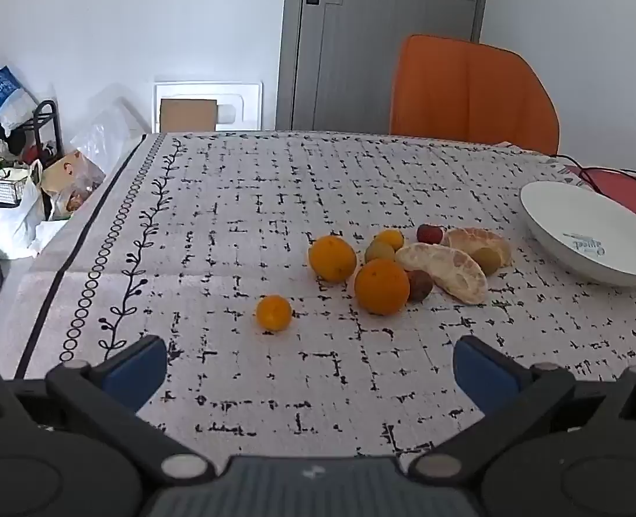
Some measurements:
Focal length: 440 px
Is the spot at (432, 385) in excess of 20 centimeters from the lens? yes
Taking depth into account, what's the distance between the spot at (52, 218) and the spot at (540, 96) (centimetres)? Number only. 180.5
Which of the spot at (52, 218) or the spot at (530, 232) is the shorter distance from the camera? spot at (530, 232)
